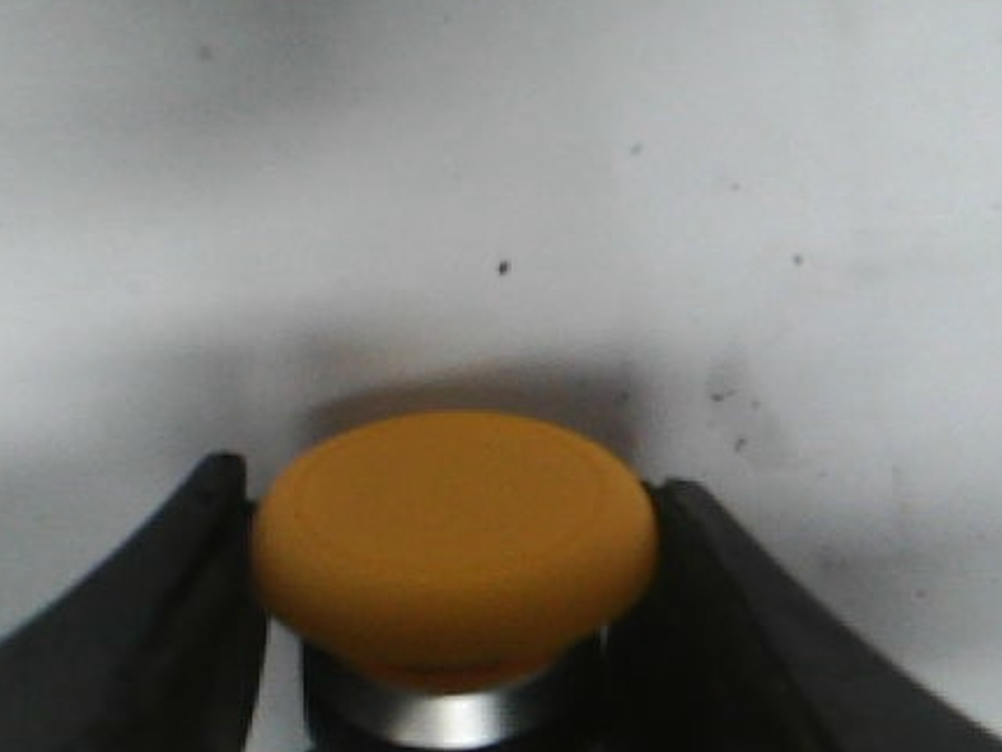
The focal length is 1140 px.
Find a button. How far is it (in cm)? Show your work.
Pixel: (440, 549)
Endpoints: (253, 551), (655, 551)
Span in the image = 655 - 253 = 402 px
True span ≈ 3.7 cm
Depth = focal length * true span / span in the image = 1140 * 3.7 / 402 = 10.5 cm
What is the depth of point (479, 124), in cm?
12.3
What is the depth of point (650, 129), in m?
0.126
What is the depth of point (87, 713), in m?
0.072
